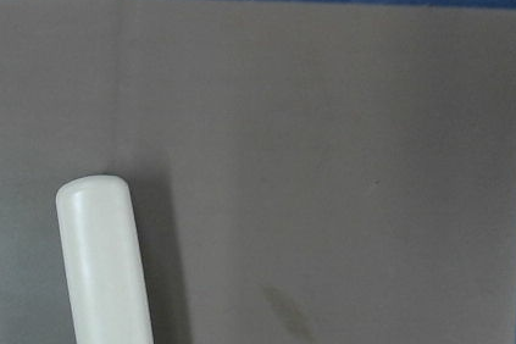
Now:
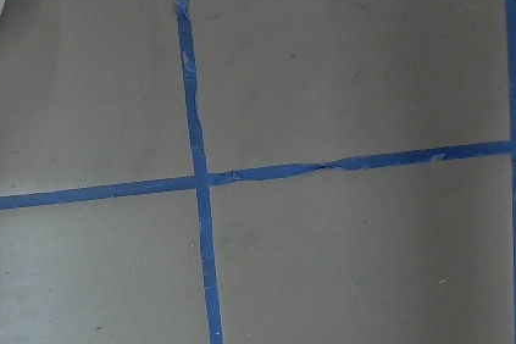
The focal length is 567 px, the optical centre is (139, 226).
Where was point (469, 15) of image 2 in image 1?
out of view
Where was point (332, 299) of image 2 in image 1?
out of view
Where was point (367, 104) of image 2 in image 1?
out of view
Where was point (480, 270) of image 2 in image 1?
out of view
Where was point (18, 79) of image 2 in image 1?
out of view
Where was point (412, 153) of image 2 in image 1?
out of view
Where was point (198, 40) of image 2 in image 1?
out of view
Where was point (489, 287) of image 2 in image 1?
out of view
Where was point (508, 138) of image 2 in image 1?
out of view
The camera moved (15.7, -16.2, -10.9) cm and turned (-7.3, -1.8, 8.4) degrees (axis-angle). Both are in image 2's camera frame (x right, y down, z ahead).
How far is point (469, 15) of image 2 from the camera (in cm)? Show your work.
Match in image 1: out of view, so can't triangulate
Depth by eye ≈ 40.8 cm
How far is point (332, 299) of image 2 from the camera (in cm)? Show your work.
Match in image 1: out of view, so can't triangulate
Depth by eye ≈ 44.4 cm
